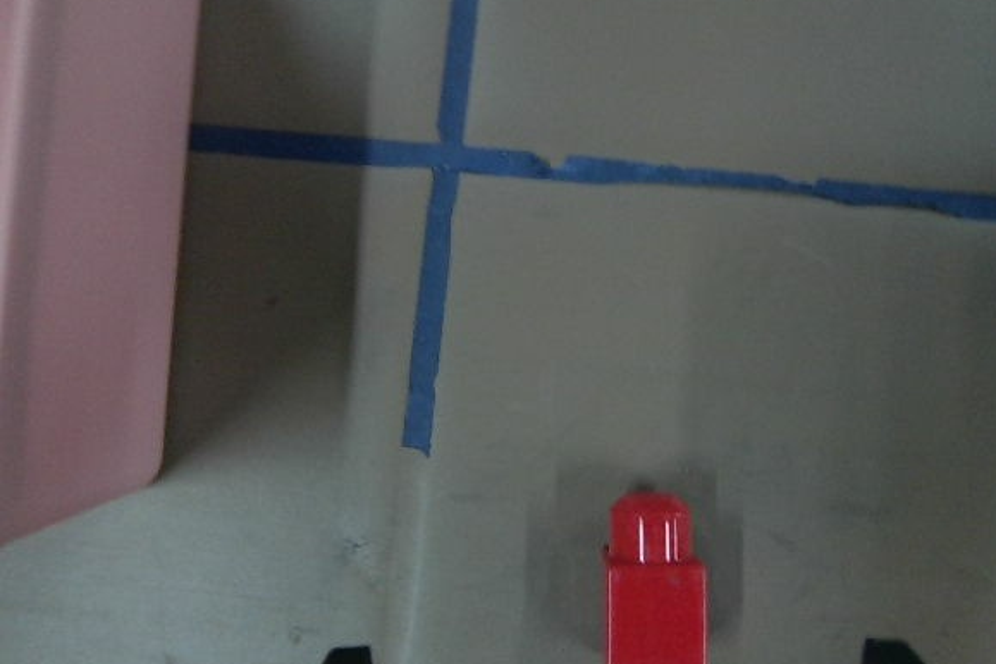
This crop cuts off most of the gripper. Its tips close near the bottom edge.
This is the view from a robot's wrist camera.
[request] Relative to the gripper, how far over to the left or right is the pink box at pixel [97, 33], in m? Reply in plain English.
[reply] The side-to-side move that centers the gripper on the pink box at pixel [97, 33] is 0.135 m left.
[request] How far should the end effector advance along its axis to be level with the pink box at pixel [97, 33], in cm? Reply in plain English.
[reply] Only counting the approach direction, the pink box at pixel [97, 33] is forward of the fingertip plane by 6.9 cm.
